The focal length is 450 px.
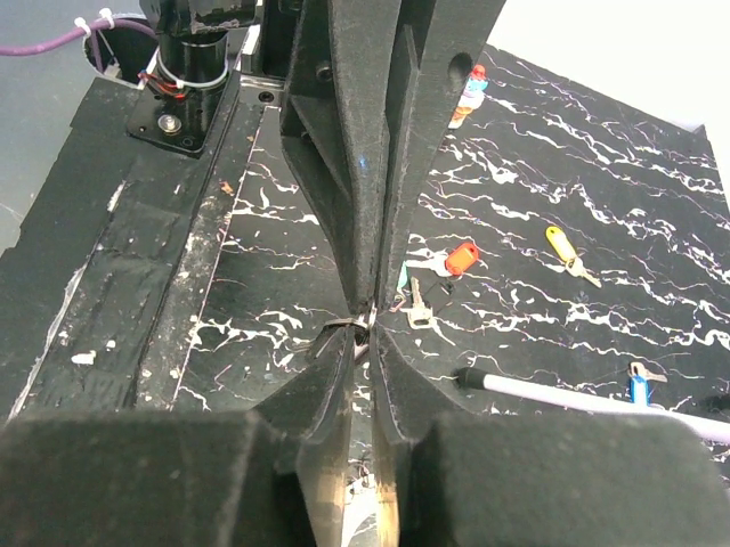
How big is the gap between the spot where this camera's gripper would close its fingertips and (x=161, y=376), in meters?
0.257

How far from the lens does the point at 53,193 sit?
1.207 feet

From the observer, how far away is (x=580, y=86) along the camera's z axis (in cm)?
68.6

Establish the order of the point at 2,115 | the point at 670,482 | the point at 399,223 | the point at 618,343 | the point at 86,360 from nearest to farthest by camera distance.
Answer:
1. the point at 670,482
2. the point at 399,223
3. the point at 86,360
4. the point at 2,115
5. the point at 618,343

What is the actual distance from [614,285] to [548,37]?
0.396 m

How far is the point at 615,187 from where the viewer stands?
2.024 ft

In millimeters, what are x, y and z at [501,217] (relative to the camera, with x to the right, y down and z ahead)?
(159, -71, 523)

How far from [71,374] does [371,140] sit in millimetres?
313

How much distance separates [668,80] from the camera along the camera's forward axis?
2.340 ft

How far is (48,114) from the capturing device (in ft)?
1.289

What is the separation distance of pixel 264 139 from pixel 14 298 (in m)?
0.257

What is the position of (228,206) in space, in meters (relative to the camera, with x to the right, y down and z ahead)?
(-0.129, -0.067, 0.419)

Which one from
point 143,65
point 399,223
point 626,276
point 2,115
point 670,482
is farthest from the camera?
point 626,276

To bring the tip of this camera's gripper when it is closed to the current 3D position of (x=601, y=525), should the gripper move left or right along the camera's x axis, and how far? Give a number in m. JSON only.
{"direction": "right", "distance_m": 0.017}

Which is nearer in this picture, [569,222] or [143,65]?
[143,65]

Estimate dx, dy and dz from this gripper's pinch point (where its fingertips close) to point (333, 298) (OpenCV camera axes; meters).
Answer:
(-0.028, -0.001, 0.265)

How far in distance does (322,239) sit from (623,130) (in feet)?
1.758

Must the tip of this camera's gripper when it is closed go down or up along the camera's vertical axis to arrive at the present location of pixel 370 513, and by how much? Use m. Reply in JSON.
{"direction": "down", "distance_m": 0.166}

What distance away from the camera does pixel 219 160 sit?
1.431 ft

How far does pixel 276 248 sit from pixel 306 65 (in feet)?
0.914

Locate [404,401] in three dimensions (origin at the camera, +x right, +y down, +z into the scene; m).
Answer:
(0.007, 0.024, 0.085)

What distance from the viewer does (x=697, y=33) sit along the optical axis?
0.645 metres

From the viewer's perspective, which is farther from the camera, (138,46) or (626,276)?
(626,276)

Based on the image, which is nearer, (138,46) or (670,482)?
(670,482)

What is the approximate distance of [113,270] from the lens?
14.27 inches

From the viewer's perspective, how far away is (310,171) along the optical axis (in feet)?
0.556
